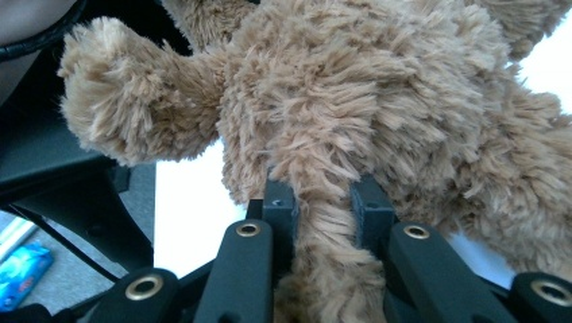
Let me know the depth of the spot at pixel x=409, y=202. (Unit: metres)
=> Approximately 0.107 metres.
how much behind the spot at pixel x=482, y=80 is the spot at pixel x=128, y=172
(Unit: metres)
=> Just about 1.126 metres.
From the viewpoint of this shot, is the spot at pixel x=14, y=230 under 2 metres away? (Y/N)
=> Y.
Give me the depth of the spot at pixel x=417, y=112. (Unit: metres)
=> About 0.091 metres from the camera.
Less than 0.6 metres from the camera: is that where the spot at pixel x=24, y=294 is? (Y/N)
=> N.
